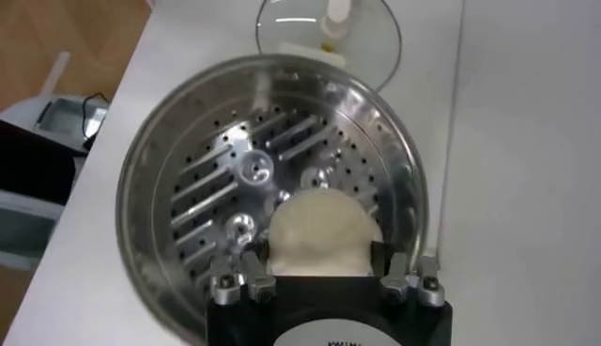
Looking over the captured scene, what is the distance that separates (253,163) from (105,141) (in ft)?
0.985

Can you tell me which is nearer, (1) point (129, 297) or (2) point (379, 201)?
(2) point (379, 201)

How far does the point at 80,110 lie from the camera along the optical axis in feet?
3.539

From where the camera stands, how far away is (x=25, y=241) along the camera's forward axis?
0.923 meters

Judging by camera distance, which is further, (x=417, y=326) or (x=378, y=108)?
(x=378, y=108)

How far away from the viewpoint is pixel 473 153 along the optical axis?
566mm

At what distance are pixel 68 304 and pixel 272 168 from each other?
0.361 metres

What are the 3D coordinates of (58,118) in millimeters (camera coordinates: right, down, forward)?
(-851, -200, 1070)

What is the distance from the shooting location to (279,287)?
157 millimetres

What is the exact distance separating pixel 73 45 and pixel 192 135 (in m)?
1.393

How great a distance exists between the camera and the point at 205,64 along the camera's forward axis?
563 millimetres

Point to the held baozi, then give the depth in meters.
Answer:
(319, 233), 0.229 meters

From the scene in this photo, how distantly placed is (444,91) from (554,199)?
278mm

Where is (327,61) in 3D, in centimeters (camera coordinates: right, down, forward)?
(2.7, -13.3, 36.0)

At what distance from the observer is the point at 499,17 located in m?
0.659

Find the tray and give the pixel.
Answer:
[235, 178]

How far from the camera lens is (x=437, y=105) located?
1.920 feet

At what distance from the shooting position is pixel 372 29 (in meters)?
0.617

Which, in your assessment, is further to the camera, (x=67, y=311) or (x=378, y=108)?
(x=67, y=311)
